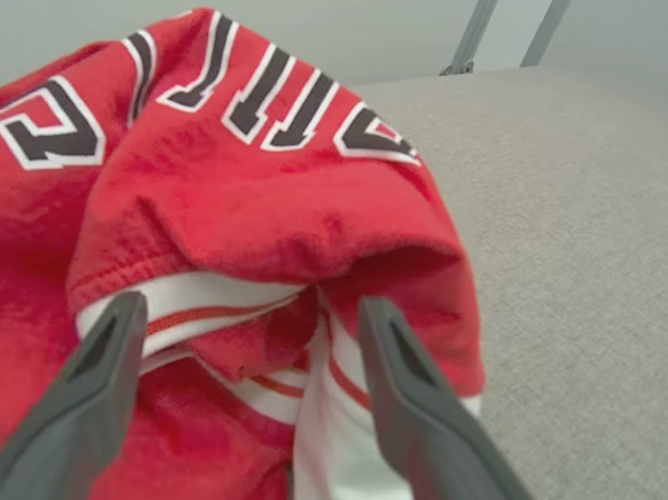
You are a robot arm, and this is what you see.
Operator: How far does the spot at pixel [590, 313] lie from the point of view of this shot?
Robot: 310 mm
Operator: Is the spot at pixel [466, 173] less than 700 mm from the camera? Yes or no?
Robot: Yes
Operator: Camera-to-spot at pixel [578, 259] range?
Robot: 347 mm
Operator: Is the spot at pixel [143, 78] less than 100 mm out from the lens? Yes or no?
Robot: No
